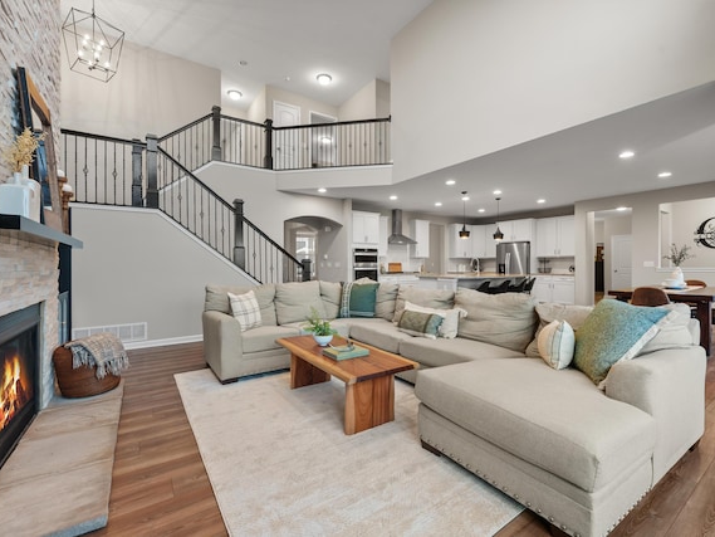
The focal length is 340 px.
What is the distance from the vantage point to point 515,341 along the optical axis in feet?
9.40

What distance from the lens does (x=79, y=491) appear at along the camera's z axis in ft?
5.35

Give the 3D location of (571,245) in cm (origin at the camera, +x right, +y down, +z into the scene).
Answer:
(533, -57, 854)

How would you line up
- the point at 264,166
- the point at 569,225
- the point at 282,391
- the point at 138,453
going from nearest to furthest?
the point at 138,453, the point at 282,391, the point at 264,166, the point at 569,225

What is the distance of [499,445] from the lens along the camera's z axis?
5.35 ft

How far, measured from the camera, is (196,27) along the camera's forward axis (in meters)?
5.99

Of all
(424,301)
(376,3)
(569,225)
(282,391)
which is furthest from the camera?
(569,225)

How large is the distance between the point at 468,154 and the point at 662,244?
21.4ft

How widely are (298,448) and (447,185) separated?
210 inches

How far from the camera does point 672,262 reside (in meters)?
7.32

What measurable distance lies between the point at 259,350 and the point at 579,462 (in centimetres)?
281

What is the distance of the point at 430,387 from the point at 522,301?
142cm

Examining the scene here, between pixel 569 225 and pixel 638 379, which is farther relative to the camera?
pixel 569 225

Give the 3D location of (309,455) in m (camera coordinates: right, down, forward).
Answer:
(-0.29, 1.13, 2.05)

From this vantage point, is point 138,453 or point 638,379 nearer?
point 638,379

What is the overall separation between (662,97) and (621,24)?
2.84ft

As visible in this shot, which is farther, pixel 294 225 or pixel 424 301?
pixel 294 225

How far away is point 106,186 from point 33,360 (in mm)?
4154

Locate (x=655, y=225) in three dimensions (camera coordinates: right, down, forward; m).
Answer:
(5.92, -0.85, 6.83)

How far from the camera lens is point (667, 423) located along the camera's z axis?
1.71 m

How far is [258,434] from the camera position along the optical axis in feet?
7.55

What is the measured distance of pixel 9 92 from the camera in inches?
76.6

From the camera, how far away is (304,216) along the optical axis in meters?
7.46
